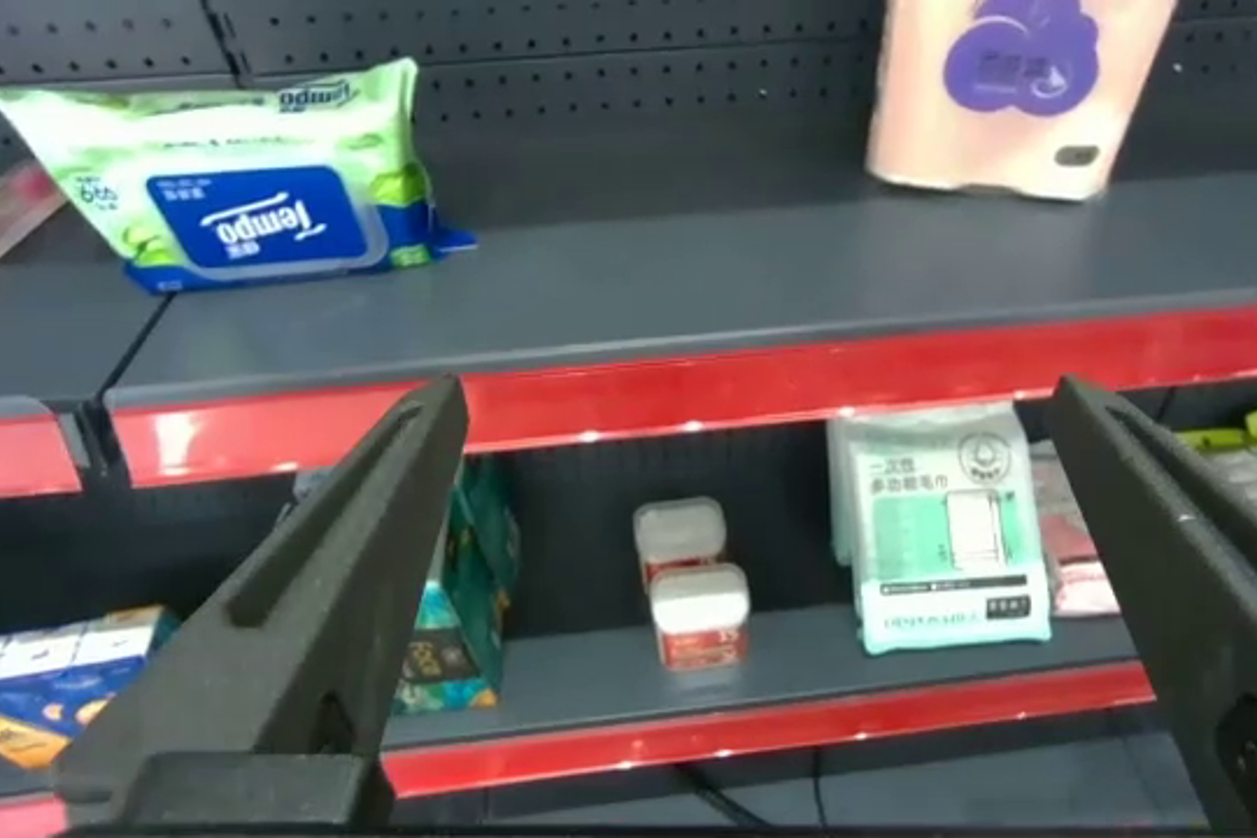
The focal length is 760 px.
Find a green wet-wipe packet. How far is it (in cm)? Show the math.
Pixel: (243, 173)
Endpoints: (221, 90), (235, 282)
Apparent size = √((235 − 221)² + (282 − 90)²) = 193 px
Actual size ≈ 11.0 cm
Depth = focal length × actual size ÷ apparent size = 760 × 11.0 ÷ 193 = 43.3 cm
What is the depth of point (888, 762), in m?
1.029
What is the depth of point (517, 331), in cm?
40.6
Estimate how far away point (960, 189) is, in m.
0.503
